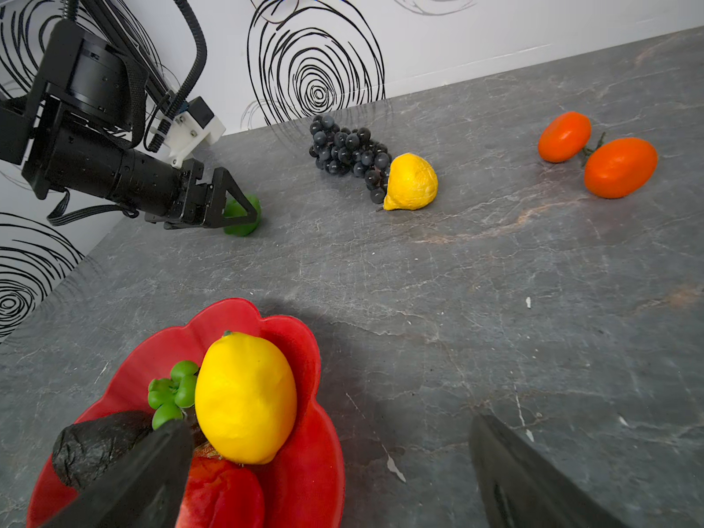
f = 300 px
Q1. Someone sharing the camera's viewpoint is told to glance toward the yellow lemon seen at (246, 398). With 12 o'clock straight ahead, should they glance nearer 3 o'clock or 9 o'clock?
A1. 9 o'clock.

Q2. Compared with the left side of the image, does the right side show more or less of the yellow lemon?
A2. Less.

